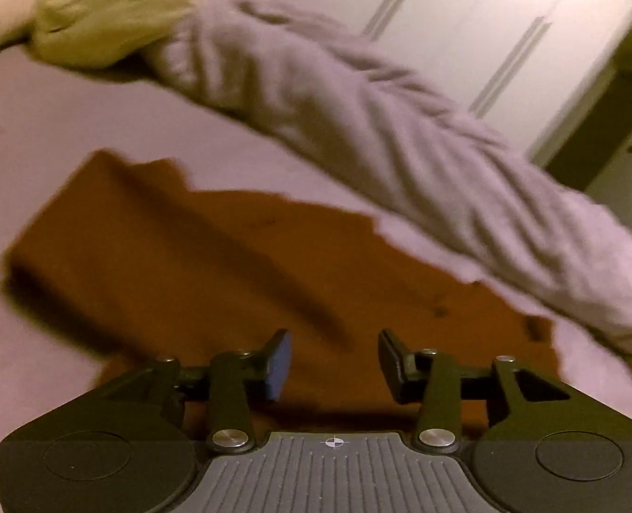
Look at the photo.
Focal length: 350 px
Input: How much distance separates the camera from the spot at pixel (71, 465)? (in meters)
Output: 0.04
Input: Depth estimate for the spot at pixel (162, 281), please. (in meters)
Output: 0.21
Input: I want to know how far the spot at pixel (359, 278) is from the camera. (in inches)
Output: 13
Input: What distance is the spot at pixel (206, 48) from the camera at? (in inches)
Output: 16
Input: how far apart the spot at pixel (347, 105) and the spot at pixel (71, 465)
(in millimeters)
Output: 459
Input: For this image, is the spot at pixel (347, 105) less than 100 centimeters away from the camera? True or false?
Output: True.
